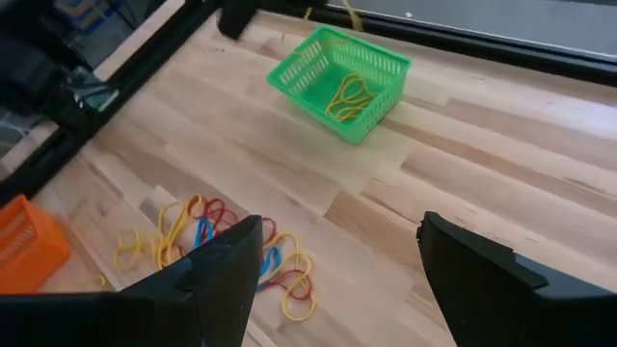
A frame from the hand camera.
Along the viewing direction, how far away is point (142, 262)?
about 0.401 metres
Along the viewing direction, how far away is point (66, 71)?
about 0.646 metres
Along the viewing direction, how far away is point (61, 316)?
about 0.035 metres
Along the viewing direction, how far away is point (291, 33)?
about 0.532 metres
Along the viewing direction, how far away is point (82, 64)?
about 0.780 metres
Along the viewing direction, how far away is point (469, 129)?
about 0.351 metres
